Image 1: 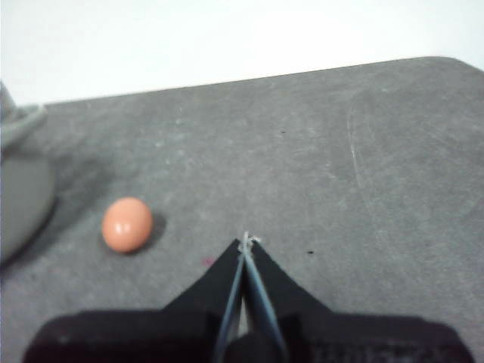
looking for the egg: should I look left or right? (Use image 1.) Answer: Left
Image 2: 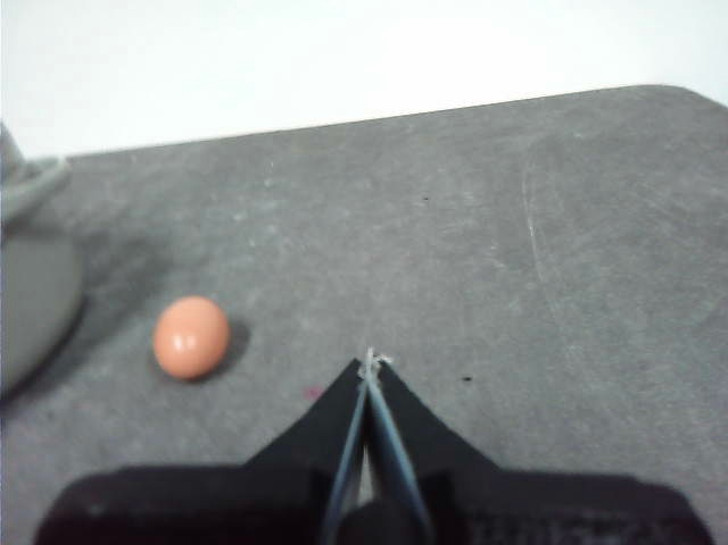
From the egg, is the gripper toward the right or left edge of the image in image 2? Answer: Right
